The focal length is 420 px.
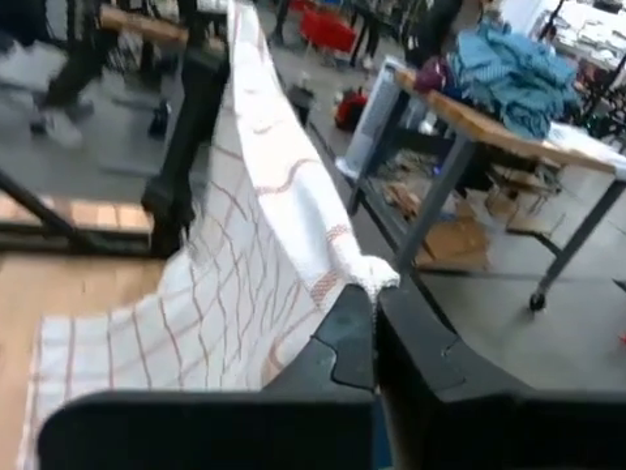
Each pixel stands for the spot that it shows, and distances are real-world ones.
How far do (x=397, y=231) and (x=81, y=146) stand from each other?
5.935 ft

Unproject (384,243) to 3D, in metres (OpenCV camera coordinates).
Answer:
(0.458, 0.053, 2.681)

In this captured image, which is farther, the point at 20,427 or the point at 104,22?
the point at 104,22

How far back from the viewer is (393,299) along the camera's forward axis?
9.2 centimetres

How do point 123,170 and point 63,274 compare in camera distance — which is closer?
point 63,274

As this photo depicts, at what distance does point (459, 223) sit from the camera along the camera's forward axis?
216.7 cm

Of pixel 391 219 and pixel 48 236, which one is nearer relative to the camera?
pixel 48 236

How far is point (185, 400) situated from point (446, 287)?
2.64 metres

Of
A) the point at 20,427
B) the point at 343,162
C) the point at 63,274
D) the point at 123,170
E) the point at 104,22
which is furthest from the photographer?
the point at 343,162

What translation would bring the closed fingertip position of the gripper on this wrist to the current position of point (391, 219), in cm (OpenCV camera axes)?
(38.0, -9.3, 198.0)

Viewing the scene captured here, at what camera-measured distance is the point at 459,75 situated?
1.79m

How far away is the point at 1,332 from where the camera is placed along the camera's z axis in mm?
641

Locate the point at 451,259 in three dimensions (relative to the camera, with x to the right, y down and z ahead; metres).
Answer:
(0.684, 0.118, 2.041)

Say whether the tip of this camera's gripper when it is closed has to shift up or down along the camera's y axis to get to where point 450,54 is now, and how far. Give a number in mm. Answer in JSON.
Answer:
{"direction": "up", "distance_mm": 845}

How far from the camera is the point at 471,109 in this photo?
179.4 cm

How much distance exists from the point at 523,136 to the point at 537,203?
1185 mm

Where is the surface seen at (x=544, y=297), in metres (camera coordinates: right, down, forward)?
(1.474, 0.393, 2.601)

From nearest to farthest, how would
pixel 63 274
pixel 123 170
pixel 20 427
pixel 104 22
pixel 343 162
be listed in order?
pixel 20 427
pixel 63 274
pixel 104 22
pixel 123 170
pixel 343 162

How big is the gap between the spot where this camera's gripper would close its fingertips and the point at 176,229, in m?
0.78

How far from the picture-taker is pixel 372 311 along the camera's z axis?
8.6cm

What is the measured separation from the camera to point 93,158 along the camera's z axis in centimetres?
235.6

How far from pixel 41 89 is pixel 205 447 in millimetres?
3141

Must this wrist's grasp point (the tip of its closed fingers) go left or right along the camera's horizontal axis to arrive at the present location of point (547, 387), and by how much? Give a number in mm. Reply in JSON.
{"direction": "right", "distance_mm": 1177}

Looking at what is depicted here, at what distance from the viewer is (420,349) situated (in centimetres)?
7.0

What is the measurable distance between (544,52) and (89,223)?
187.5 cm

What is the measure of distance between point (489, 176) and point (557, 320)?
104.2cm

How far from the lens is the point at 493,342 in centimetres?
223.6
